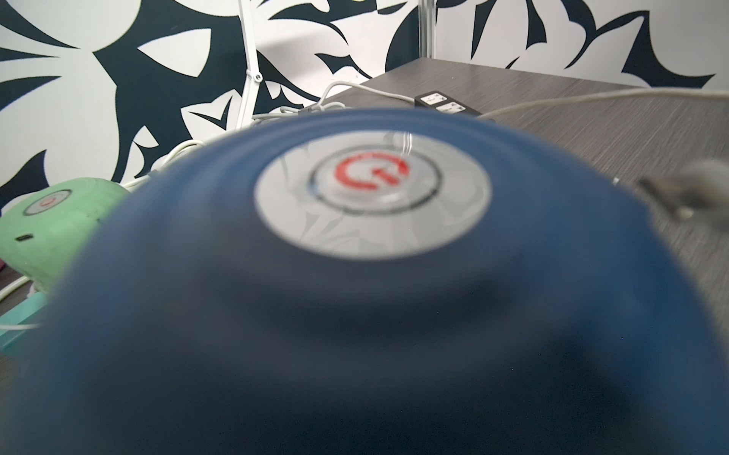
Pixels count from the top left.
**Say whether the surface at <96, 158> is located less than 30 inches from the camera that shot this.**
Yes

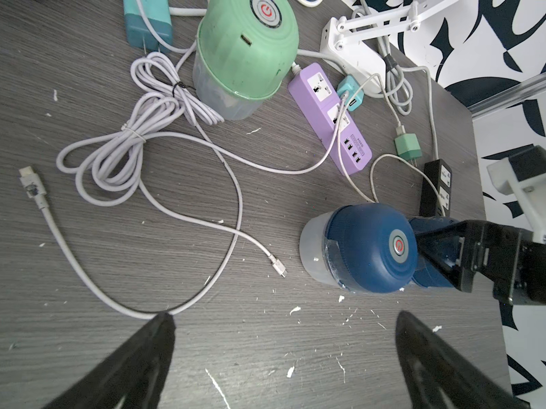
**Say whether the surface at <110, 297> is located less than 14 inches from the camera that shot this.**
Yes

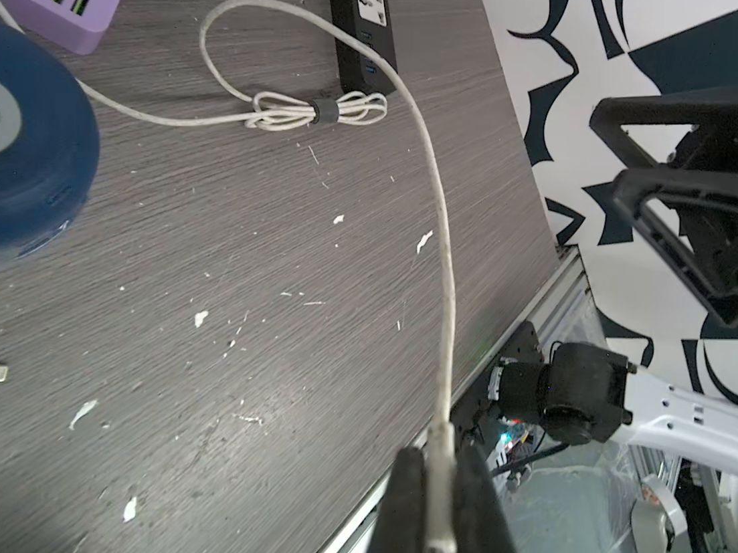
**Say whether the surface at <656, 526> is located less than 40 inches from the camera that shot this.**
Yes

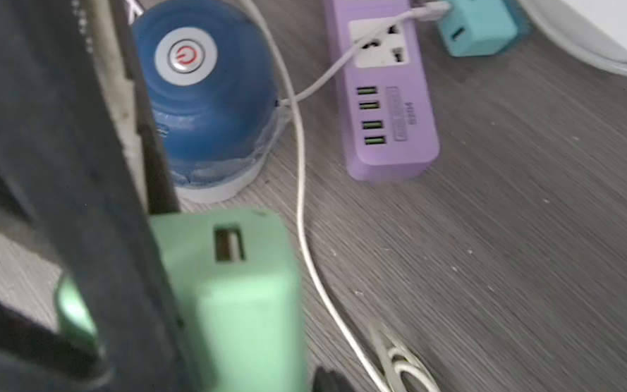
**Say whether the surface at <482, 185> is located less than 22 inches from the camera that shot this.**
Yes

